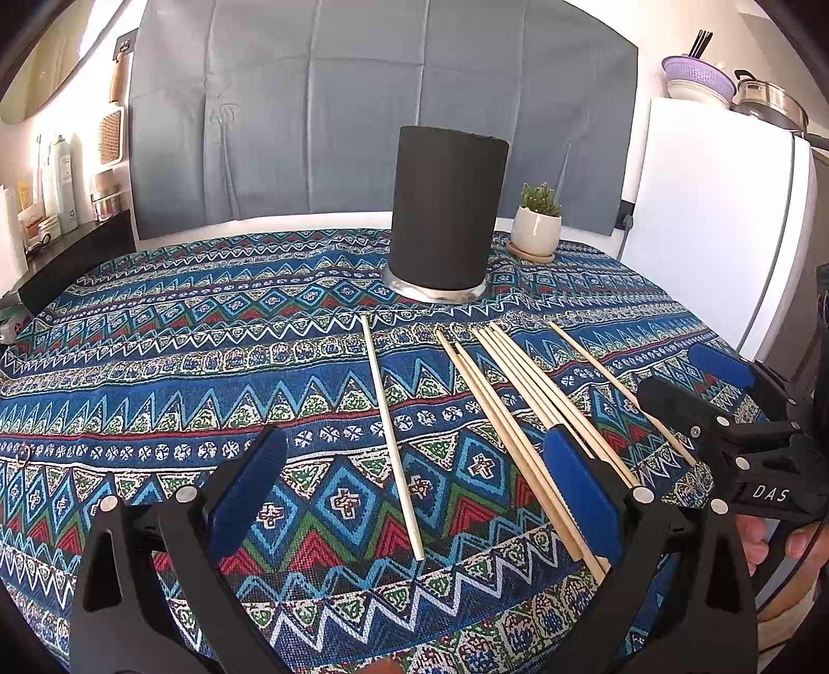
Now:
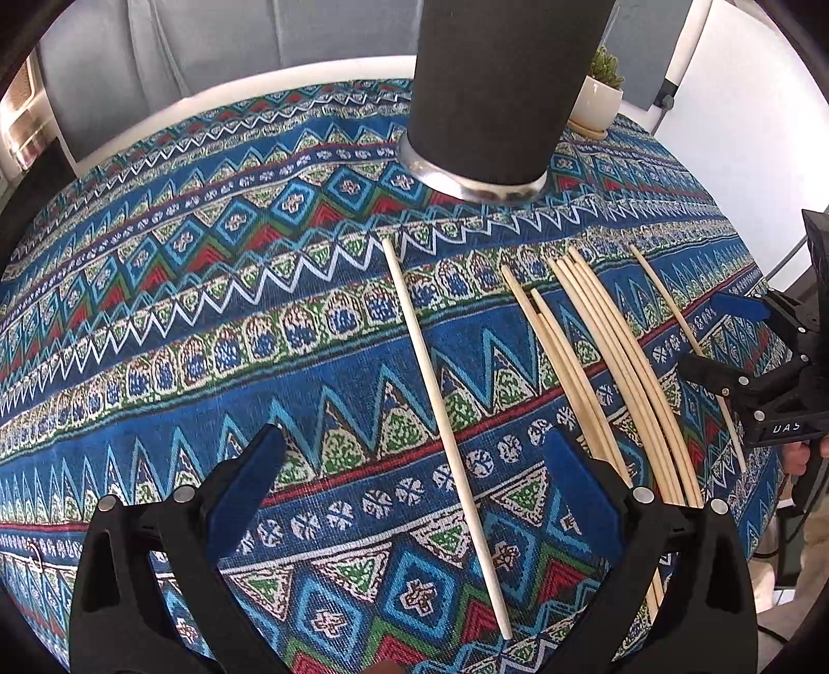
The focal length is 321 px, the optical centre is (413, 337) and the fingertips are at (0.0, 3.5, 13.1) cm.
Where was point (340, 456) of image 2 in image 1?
[313, 408]
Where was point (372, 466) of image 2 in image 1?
[332, 415]
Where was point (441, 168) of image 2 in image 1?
[409, 283]
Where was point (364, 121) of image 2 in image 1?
[363, 256]
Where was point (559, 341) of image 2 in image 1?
[472, 368]
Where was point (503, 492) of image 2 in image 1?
[419, 442]
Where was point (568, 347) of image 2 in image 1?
[478, 372]
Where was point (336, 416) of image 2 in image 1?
[316, 389]
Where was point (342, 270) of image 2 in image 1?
[335, 329]
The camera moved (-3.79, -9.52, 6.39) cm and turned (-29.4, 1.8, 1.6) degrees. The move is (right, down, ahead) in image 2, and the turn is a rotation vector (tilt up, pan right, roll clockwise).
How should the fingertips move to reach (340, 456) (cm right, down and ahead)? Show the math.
In image 1: (313, 408)
Lens distortion: small
Corrected for the turn = (313, 408) rotated by (29.4, -1.8, -1.6) degrees = (299, 242)
Shift in y = 242 - 456 = -214 px
Pixels from centre = 242 - 337 = -95 px
Depth = (focal length · move down - pixels from centre · move ahead) / shift = (321 · (-9.52) - (-95) · 6.39) / (-214) = (-3055.92 - (-607.05)) / (-214) = -2448.87 / (-214) = 11.4 cm
Right of the camera ≈ -2.8 cm
Down from the camera ≈ 4.5 cm
Offset = (right, down, depth) - fingertips = (-2.8, 4.5, 11.4) - (0.0, 3.5, 13.1) = (-2.8, 1.0, -1.7) cm
Between the fingers? maybe
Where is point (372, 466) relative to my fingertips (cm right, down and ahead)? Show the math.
In image 1: (332, 415)
Lens distortion: small
Corrected for the turn = (332, 415) rotated by (29.4, -1.8, -1.6) degrees = (320, 249)
Shift in y = 249 - 466 = -217 px
Pixels from centre = 249 - 337 = -88 px
Depth = (focal length · move down - pixels from centre · move ahead) / shift = (321 · (-9.52) - (-88) · 6.39) / (-217) = (-3055.92 - (-562.32)) / (-217) = -2493.6 / (-217) = 11.5 cm
Right of the camera ≈ -1.6 cm
Down from the camera ≈ 4.9 cm
Offset = (right, down, depth) - fingertips = (-1.6, 4.9, 11.5) - (0.0, 3.5, 13.1) = (-1.6, 1.4, -1.6) cm
Between the fingers? maybe
